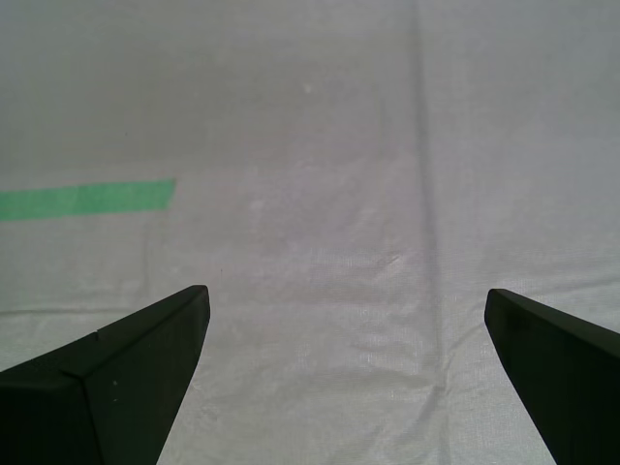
Depth reading at the spot at (x=510, y=153)? Answer in a sentence.
Its depth is about 25.3 cm.
how far away is the spot at (x=387, y=419) from the camera in this shot
Answer in a sentence.
It's roughly 24.9 cm from the lens.
How far is the spot at (x=578, y=133) from where the picture was taken? Answer in a sentence.
It's about 25.4 cm away.
Quick one: depth of the spot at (x=328, y=95)? Answer in a sentence.
It's 25.2 cm away.
